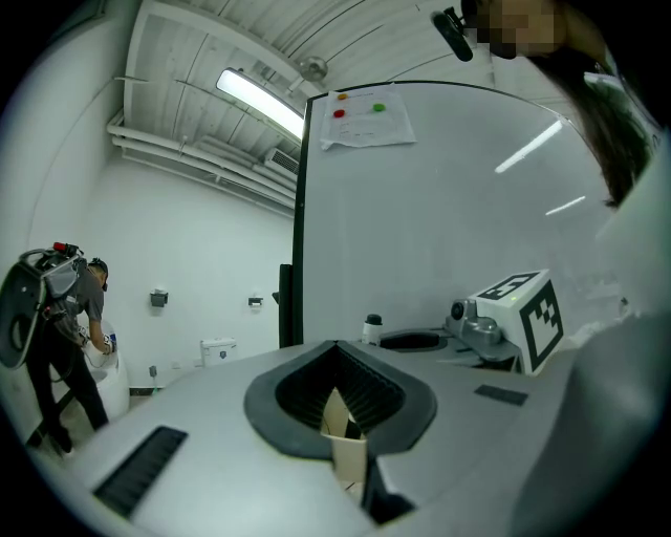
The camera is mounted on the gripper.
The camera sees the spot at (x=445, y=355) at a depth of 9.4cm.
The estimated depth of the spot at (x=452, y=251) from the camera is 20.3cm.
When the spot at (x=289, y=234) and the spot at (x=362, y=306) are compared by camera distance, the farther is the spot at (x=289, y=234).
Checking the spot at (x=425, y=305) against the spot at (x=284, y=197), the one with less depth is the spot at (x=425, y=305).
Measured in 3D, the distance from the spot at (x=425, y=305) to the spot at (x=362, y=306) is 9.1cm.
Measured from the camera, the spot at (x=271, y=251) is 225.5cm away.
